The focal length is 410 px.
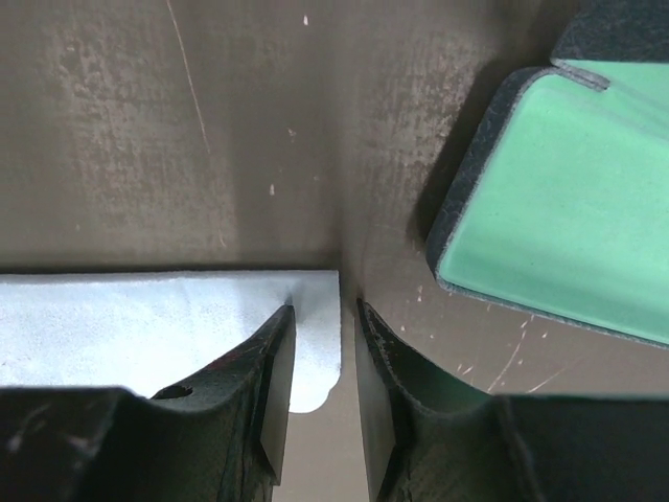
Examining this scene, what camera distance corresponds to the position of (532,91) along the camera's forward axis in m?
0.103

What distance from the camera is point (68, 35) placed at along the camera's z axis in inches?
4.17

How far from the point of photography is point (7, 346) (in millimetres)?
154

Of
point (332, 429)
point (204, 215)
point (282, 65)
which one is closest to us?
point (282, 65)

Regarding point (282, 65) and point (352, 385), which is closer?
point (282, 65)

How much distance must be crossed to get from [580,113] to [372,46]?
64 millimetres

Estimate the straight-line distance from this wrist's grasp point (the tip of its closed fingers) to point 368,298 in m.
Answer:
0.017

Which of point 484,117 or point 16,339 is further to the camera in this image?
point 16,339

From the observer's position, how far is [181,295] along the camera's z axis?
0.145 meters

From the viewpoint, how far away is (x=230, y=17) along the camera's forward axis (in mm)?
105

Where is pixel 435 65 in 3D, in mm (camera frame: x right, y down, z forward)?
(28, -53, 113)

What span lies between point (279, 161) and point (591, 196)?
0.101 meters

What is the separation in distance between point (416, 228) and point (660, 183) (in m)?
0.079

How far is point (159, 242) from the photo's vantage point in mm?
136

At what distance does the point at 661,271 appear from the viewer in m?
0.147

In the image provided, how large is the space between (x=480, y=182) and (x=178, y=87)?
0.088 m

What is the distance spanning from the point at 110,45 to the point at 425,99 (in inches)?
3.43

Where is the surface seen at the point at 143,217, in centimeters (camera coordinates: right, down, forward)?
(-6.1, -1.2, 13.1)

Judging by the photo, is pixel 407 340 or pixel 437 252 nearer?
pixel 437 252

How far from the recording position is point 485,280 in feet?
0.427

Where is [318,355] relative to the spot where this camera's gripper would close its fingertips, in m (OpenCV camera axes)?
(-0.003, 0.020, 0.013)

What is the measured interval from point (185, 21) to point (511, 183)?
0.344 ft

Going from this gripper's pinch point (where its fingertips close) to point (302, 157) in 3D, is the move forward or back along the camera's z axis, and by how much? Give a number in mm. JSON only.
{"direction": "back", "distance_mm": 25}

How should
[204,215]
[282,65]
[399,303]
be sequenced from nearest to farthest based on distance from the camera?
[282,65], [204,215], [399,303]

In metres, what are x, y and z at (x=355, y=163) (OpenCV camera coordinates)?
(0.007, -0.028, 0.126)

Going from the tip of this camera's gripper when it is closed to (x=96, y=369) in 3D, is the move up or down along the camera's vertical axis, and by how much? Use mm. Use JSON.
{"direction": "down", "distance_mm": 26}

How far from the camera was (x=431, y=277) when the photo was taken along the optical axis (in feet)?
0.483
